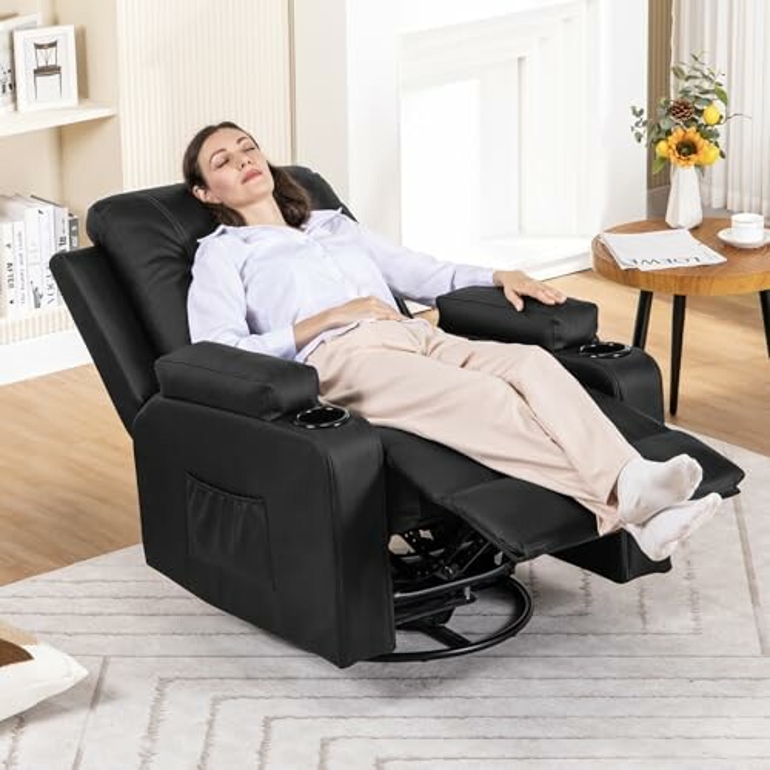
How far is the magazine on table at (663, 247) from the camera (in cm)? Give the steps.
Opposite edges: (599, 236), (726, 260)
Actual size ≈ 29.8 cm
Size in pixels = √((726 - 599)² + (260 - 236)²) = 129 px
Focal length ≈ 2570 px
Depth = focal length · actual size / size in pixels = 2570 · 29.8 / 129 = 593.7 cm
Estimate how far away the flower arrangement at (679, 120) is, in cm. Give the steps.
Opposite edges: (634, 139), (725, 84)
Actual size ≈ 25.8 cm
Size in pixels = √((725 - 634)² + (139 - 84)²) = 106 px
Depth = focal length · actual size / size in pixels = 2570 · 25.8 / 106 = 625.5 cm
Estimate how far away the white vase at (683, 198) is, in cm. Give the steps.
Opposite edges: (689, 166), (683, 229)
Actual size ≈ 15.4 cm
Size in pixels = √((689 - 683)² + (229 - 166)²) = 63 px
Depth = focal length · actual size / size in pixels = 2570 · 15.4 / 63 = 628.2 cm
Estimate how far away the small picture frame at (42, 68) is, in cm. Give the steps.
Opposite edges: (45, 26), (45, 109)
Actual size ≈ 20.9 cm
Size in pixels = 109 - 26 = 83 px
Depth = focal length · actual size / size in pixels = 2570 · 20.9 / 83 = 647.1 cm
